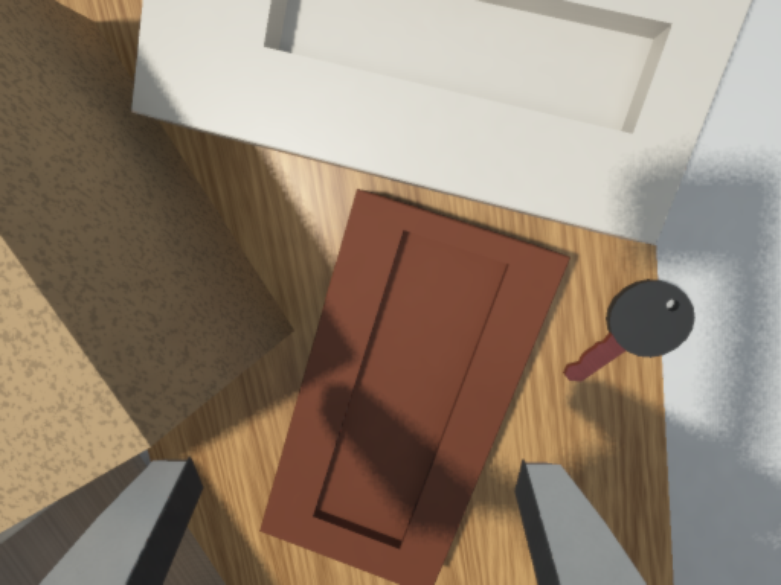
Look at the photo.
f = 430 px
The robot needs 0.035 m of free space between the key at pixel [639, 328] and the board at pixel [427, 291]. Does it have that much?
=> nope
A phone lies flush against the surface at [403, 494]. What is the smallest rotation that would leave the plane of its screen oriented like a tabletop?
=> around 0°
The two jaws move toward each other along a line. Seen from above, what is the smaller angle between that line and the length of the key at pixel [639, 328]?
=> around 61°
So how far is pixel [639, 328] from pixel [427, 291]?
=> around 0.072 m
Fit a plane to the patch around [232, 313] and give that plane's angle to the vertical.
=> around 0°
